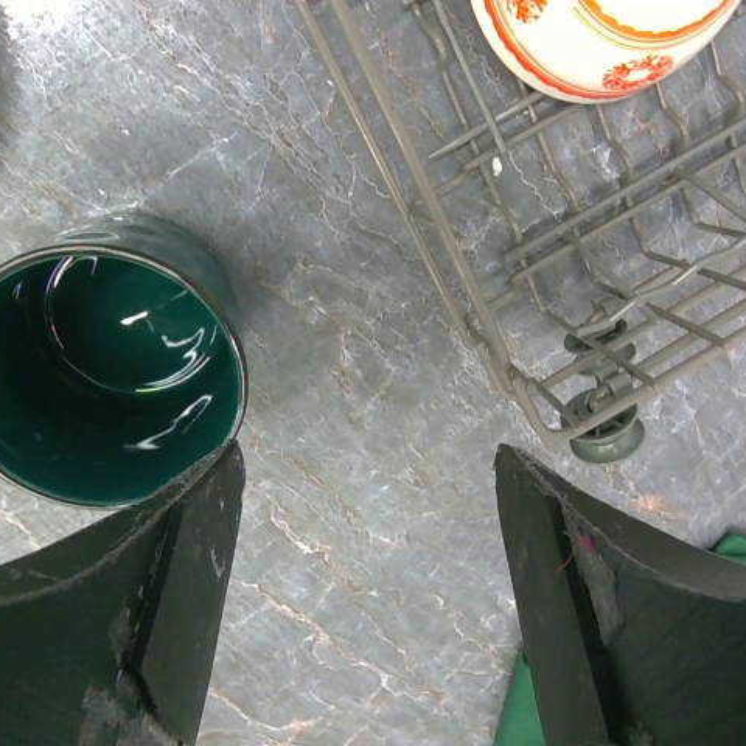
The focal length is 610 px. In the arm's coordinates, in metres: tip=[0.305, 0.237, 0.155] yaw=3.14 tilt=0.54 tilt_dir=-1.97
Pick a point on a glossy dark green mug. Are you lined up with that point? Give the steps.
Glossy dark green mug: pixel (94, 373)
Spot straight below the gripper: (301, 309)
Error right in the image ≈ -0.091 m
Error up in the image ≈ -0.020 m
Image right, in the arm's axes = (cos(yaw), sin(yaw)) = (cos(3.14), sin(3.14)) = (-1.000, 0.002)
Image up, in the arm's axes = (-sin(yaw), cos(yaw)) = (-0.002, -1.000)
Move = error right · image right + error up · image up = -0.091 · (-1.000, 0.002) + (-0.020) · (-0.002, -1.000) = (0.091, 0.020) m
New position = tip + move = (0.305, 0.237) + (0.091, 0.020) = (0.396, 0.257) m
Distance to move = √(0.091² + 0.020²) = 0.093 m
Lined up (within 0.02 m)? 0.093 ≥ 0.02, so no
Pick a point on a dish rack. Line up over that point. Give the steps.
Dish rack: pixel (653, 226)
Spot straight below the gripper: (301, 309)
Error right in the image ≈ 0.175 m
Error up in the image ≈ 0.032 m
Image right, in the arm's axes = (cos(yaw), sin(yaw)) = (cos(3.14), sin(3.14)) = (-1.000, 0.002)
Image up, in the arm's axes = (-sin(yaw), cos(yaw)) = (-0.002, -1.000)
Move = error right · image right + error up · image up = 0.175 · (-1.000, 0.002) + 0.032 · (-0.002, -1.000) = (-0.175, -0.032) m
New position = tip + move = (0.305, 0.237) + (-0.175, -0.032) = (0.130, 0.205) m
Distance to move = √((-0.175)² + (-0.032)²) = 0.178 m
Lined up to begin with (within 0.02 m)? 0.178 ≥ 0.02, so no
